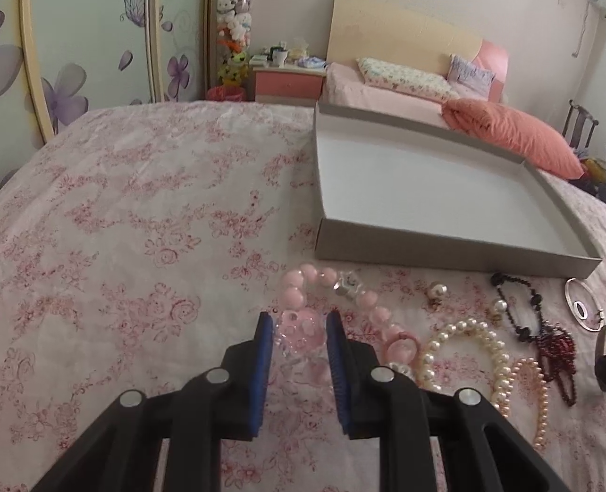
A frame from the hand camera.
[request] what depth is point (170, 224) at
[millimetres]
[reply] 196 mm
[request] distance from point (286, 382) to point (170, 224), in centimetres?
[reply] 13.7 cm
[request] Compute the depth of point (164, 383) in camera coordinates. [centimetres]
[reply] 12.1 cm
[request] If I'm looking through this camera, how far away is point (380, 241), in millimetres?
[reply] 174 mm
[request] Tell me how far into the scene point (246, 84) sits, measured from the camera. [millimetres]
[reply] 1753 mm
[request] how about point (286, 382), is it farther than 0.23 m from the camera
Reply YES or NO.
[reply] NO
